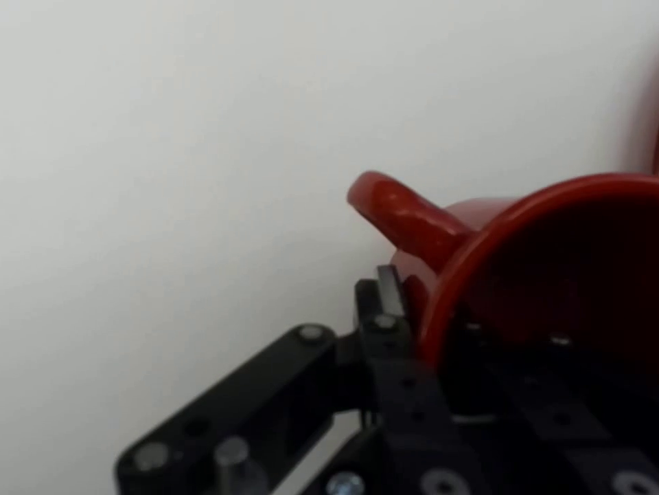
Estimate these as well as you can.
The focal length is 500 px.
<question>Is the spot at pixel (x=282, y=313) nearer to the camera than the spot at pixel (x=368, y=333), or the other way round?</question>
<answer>The spot at pixel (x=368, y=333)</answer>
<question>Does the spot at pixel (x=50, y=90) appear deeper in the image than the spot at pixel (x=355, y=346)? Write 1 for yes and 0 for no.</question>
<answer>1</answer>
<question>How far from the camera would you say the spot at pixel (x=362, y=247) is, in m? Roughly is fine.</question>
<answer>0.24 meters</answer>
